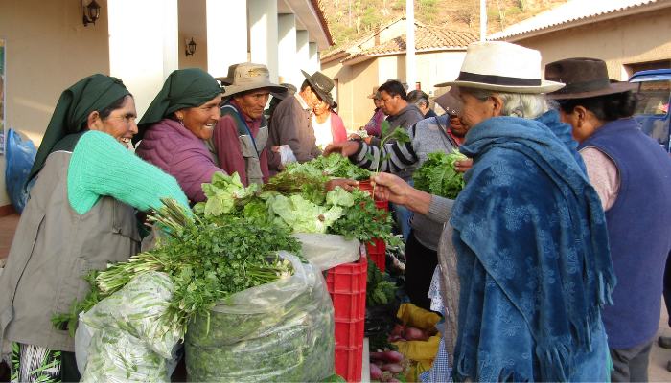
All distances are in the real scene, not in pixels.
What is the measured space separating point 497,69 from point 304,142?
14.4 ft

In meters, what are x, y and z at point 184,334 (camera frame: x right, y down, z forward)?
(-0.59, 0.56, 1.97)

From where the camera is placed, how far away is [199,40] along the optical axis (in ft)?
47.0

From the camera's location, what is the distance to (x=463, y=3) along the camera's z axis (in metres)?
61.8

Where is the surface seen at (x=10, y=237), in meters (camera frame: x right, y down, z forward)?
(-3.79, 0.54, 5.92)

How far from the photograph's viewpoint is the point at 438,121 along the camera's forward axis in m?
4.32

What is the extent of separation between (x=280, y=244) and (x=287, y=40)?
1066 centimetres

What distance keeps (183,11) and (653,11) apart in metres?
12.6

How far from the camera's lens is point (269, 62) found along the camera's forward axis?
8961 mm

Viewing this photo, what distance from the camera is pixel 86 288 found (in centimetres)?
219

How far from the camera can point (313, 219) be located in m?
2.49

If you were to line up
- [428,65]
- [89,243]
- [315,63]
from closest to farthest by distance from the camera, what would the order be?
[89,243] → [315,63] → [428,65]

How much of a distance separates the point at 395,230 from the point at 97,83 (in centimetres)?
450

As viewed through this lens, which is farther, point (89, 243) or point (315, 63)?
point (315, 63)

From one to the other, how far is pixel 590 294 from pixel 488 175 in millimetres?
638

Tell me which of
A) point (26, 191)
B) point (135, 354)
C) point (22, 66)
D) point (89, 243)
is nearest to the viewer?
point (135, 354)

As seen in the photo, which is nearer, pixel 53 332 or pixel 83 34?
pixel 53 332

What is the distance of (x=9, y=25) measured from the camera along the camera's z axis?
671cm

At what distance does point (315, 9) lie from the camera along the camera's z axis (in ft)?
42.8

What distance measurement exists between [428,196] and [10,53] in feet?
21.9

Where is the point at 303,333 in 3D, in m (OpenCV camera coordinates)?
(-0.12, 0.54, 1.93)

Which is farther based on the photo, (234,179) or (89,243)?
(234,179)

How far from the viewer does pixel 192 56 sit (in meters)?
13.8
